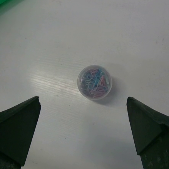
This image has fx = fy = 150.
How far away from the viewer does the white bench at (155,36) sit (inches)? -> ~11.8 in
Estimate the distance from the camera to pixel (37,49). Give it in inches. -> ~13.4 in
distance camera pixel (61,4)
Give it in inches. -> ~13.8 in
How much more distant from the viewpoint is pixel (9,64) than pixel (41,162) (inches)? -> ~1.9 in
what depth is pixel (146,35) at
Give it in inches. -> ~11.9 in
